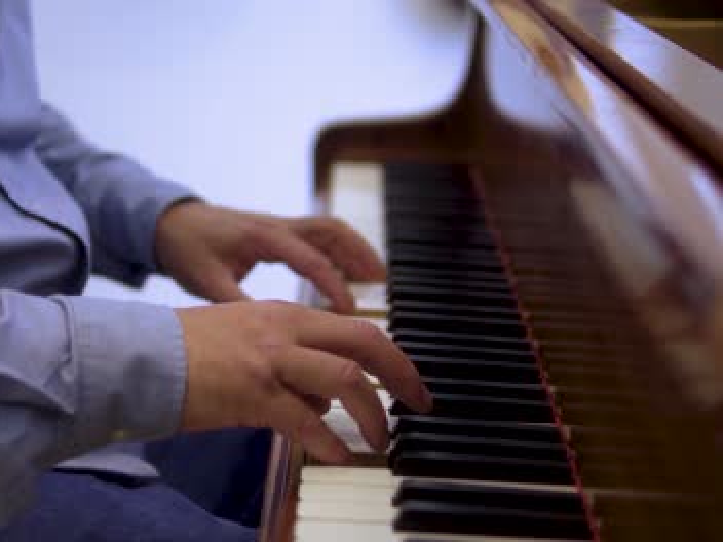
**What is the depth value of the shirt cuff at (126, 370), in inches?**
roughly 36.9 inches

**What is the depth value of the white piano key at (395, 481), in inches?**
roughly 38.7 inches

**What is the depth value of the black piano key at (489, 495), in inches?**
roughly 37.0 inches

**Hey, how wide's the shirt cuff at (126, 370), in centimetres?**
roughly 7.2 centimetres

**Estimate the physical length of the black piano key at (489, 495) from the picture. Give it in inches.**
roughly 3.8 inches

